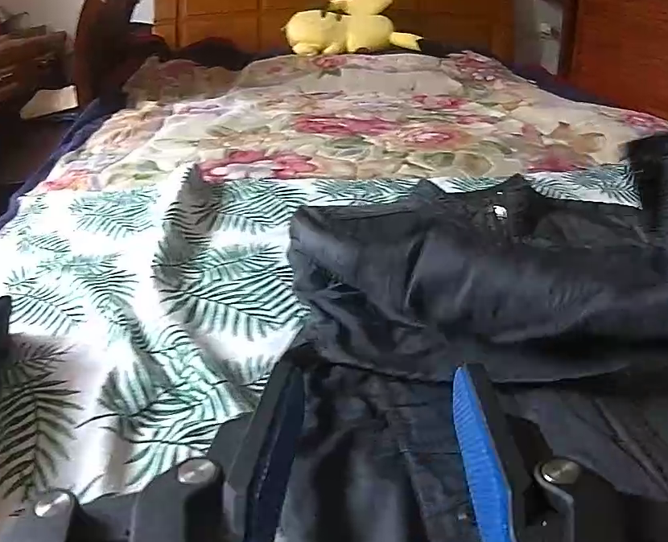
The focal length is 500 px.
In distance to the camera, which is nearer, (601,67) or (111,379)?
(111,379)

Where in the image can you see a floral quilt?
(385, 117)

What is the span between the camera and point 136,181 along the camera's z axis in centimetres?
71.6

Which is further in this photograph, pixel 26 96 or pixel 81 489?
pixel 26 96

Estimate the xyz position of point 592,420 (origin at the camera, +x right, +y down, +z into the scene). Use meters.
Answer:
(0.171, 0.103, 0.289)

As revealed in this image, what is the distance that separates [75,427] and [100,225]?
1.193 feet

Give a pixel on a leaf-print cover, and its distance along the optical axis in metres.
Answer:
(128,278), 0.462 metres

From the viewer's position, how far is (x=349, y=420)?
1.002 ft

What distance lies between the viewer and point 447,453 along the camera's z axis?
273 mm

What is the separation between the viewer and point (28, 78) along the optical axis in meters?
1.409

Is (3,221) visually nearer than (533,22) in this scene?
Yes

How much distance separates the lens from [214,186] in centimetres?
68.3

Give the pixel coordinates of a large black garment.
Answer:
(546, 278)

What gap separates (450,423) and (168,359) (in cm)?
21.3

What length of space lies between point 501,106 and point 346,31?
0.686 meters

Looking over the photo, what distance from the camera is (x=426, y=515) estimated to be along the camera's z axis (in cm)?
23.1

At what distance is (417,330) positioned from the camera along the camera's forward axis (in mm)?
377

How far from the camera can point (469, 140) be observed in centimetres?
93.7

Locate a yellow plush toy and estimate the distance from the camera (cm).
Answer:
(346, 30), 157.5 cm

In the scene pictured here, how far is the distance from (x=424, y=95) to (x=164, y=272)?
111.1 cm

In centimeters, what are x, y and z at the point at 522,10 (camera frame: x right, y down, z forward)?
(81.4, -114.9, 184.5)
